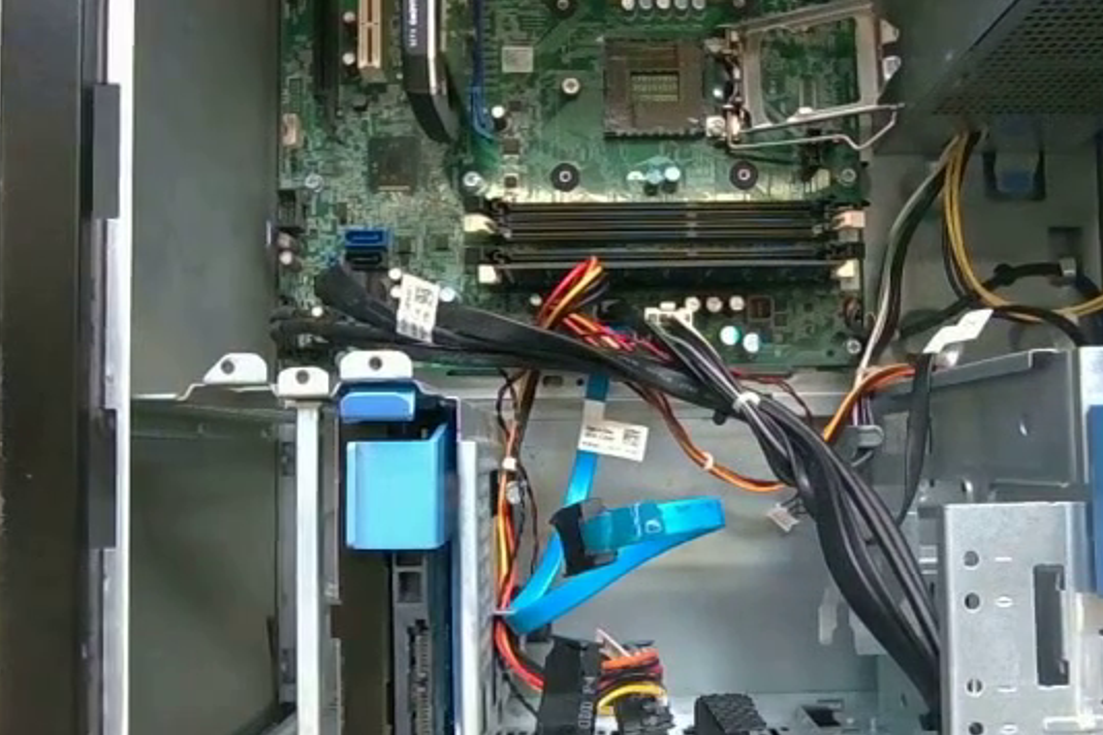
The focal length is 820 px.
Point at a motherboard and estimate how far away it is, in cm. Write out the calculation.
Location: (525, 93)
Edge pixels: (281, 129), (862, 142)
Apparent span = √((862 − 281)² + (142 − 129)²) = 581 px
True span ≈ 23.7 cm
Depth = focal length × true span ÷ apparent span = 820 × 23.7 ÷ 581 = 33.4 cm
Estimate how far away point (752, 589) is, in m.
0.353
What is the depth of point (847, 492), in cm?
25.9
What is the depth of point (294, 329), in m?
0.295
